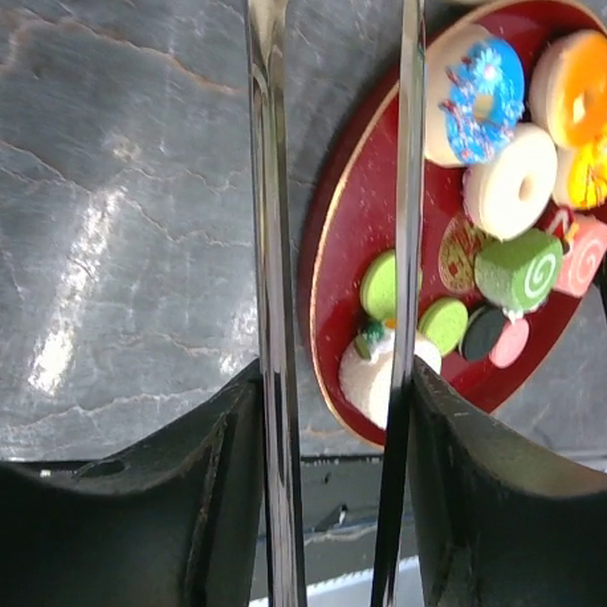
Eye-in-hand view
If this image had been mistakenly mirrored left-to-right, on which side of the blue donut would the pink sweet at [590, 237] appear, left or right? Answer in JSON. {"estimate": "left"}
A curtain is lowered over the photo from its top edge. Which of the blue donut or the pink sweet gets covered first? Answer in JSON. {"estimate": "the blue donut"}
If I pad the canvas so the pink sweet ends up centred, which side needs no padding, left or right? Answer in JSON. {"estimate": "left"}
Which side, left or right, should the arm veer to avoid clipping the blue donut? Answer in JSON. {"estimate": "left"}
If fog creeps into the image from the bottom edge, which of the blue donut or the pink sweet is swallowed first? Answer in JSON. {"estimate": "the pink sweet"}
